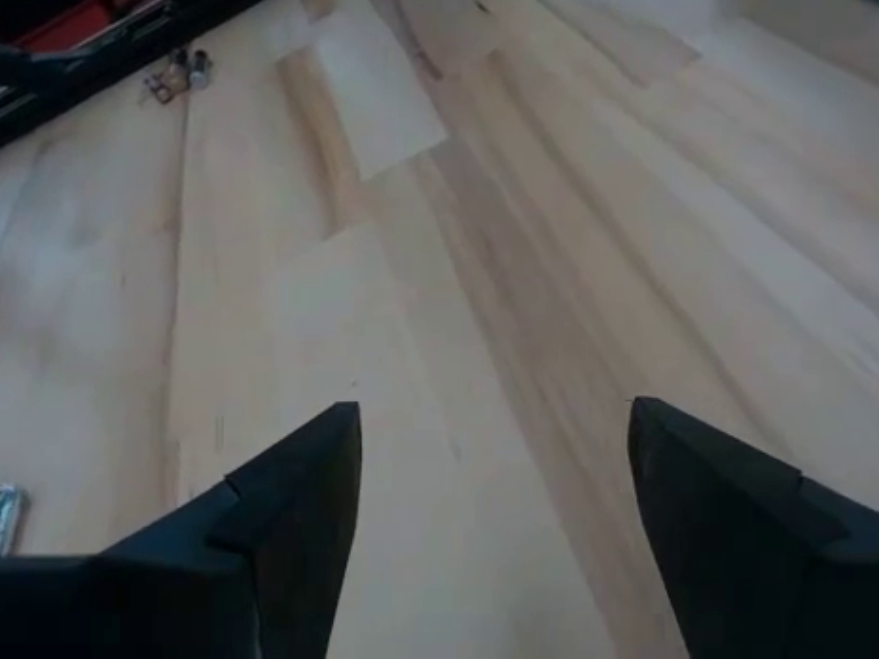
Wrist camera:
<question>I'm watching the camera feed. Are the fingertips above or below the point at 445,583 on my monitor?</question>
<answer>above</answer>
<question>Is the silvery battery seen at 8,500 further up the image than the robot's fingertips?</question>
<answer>no</answer>
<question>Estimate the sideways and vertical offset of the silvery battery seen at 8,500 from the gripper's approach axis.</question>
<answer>155 mm left, 76 mm down</answer>
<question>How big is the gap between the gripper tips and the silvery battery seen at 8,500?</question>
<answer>~190 mm</answer>
